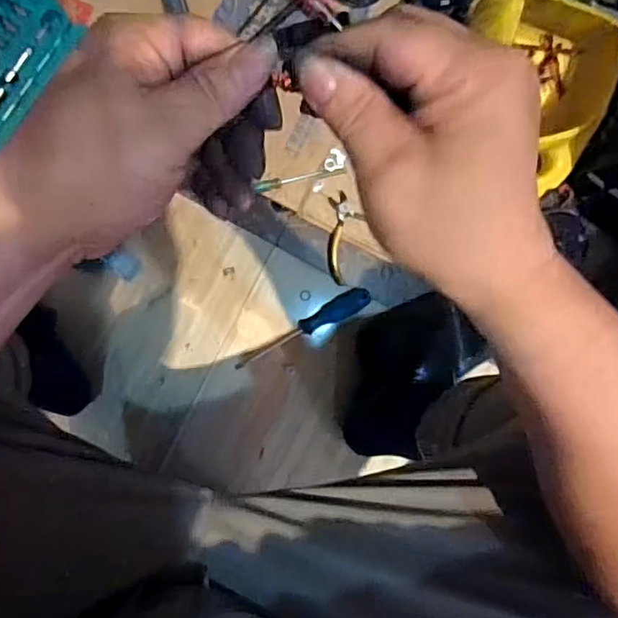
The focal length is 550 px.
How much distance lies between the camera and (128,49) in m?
0.196

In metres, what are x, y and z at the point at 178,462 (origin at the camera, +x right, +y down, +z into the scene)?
(-0.179, 0.208, 0.722)

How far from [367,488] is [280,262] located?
407 millimetres

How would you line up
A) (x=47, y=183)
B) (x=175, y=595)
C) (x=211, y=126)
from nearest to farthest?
1. (x=47, y=183)
2. (x=211, y=126)
3. (x=175, y=595)

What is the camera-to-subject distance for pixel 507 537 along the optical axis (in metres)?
0.352

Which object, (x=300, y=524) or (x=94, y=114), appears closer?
(x=94, y=114)

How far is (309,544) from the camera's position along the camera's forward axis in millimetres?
380

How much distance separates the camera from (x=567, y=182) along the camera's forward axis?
0.771 meters

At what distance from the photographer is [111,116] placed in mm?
190

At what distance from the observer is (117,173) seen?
19.1cm

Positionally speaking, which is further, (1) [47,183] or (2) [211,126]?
(2) [211,126]

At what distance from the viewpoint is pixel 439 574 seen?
362 millimetres

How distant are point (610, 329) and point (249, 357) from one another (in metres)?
0.541

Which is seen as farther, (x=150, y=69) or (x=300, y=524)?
(x=300, y=524)

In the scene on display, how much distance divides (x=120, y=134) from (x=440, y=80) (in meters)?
0.113

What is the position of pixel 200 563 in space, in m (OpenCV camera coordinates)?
(-0.076, 0.177, 0.368)

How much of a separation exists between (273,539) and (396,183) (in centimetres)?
27.6

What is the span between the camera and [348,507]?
388 mm

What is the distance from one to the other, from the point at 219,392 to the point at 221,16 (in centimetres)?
49.0

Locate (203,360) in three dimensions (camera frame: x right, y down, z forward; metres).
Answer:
(-0.143, 0.069, 0.724)

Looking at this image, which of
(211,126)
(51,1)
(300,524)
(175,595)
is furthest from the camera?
(51,1)

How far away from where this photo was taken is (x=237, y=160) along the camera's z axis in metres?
0.246

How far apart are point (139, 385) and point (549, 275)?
59.3cm
